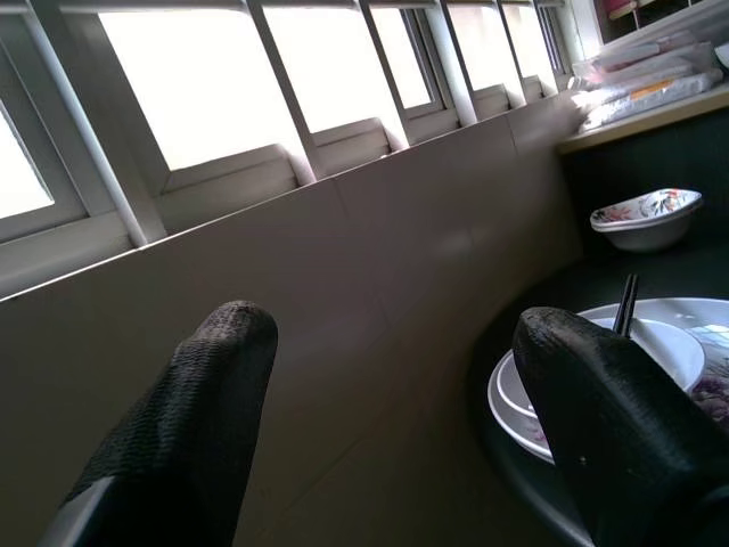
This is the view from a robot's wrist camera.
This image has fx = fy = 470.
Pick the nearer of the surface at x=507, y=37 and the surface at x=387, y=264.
The surface at x=387, y=264.
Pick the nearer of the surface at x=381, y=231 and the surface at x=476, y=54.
The surface at x=381, y=231.
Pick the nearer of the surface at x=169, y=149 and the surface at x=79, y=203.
The surface at x=79, y=203.
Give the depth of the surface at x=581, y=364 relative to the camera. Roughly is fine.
7 cm.
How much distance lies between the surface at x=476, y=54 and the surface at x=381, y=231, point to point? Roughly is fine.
55 cm.
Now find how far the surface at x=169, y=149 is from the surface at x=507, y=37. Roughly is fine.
71 cm.
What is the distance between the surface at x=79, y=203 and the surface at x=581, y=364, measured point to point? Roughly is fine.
41 cm.
